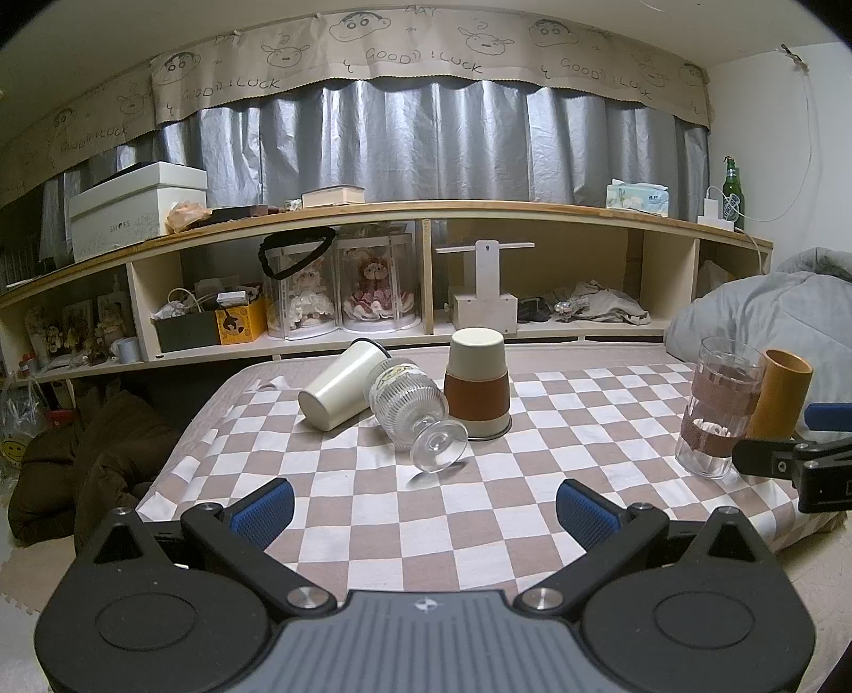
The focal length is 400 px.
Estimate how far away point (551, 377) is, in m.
0.549
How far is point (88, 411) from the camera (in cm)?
71.0
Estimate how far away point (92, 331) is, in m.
0.919
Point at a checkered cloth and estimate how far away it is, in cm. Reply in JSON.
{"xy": [374, 523], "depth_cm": 31.6}
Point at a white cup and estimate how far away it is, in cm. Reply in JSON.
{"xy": [333, 398], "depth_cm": 42.6}
